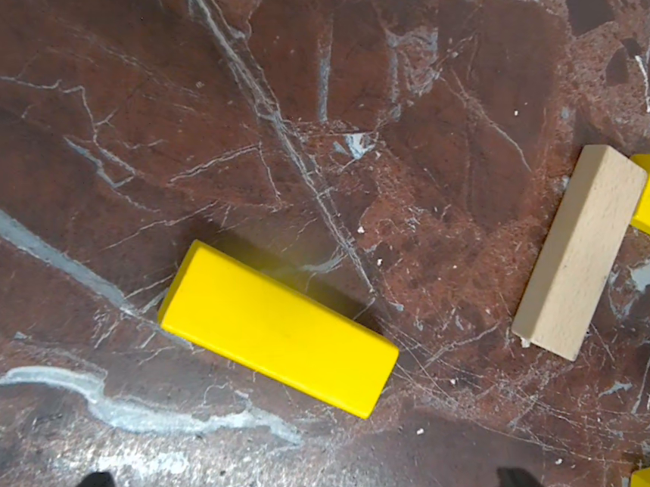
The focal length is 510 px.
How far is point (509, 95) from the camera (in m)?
0.226
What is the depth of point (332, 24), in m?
0.198
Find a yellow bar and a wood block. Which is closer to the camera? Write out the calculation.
Yellow bar: at (231, 311), depth ≈ 18.0 cm
Wood block: at (605, 184), depth ≈ 22.9 cm
Depths: 18.0 < 22.9
Closer: yellow bar
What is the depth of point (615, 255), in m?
0.235
